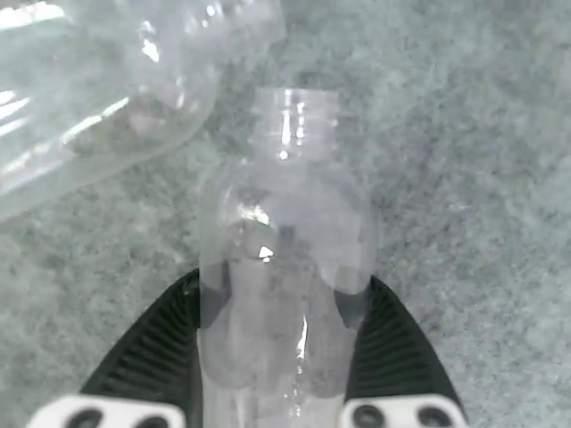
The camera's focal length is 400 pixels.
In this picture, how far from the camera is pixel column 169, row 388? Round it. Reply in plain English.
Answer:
9 centimetres from the camera.
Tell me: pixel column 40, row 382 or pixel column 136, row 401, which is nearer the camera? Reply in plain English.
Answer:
Pixel column 136, row 401 is closer.
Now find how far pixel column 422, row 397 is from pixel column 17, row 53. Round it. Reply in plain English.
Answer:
Around 13 centimetres, point to point.
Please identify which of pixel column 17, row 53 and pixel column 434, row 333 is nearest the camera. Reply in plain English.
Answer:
Looks like pixel column 17, row 53.
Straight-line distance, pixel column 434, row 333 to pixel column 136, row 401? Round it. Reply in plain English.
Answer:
Straight line: 11 centimetres.
